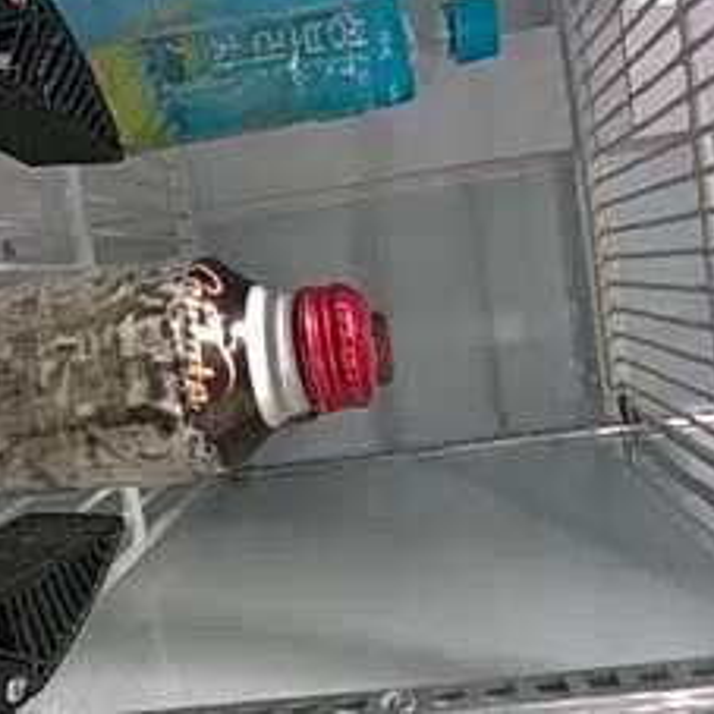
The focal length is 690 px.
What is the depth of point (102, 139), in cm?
16.8
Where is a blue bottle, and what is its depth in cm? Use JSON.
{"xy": [265, 61], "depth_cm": 31.2}
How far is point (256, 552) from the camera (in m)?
0.33
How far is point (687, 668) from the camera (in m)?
0.19
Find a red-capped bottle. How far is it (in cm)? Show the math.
Pixel: (64, 375)
Edges: (136, 266), (151, 485)
Apparent span = sqrt((151 - 136)^2 + (485 - 266)^2) = 220 px
Physical span: about 6.3 cm
Depth = focal length * physical span / apparent span = 690 * 6.3 / 220 = 19.8 cm
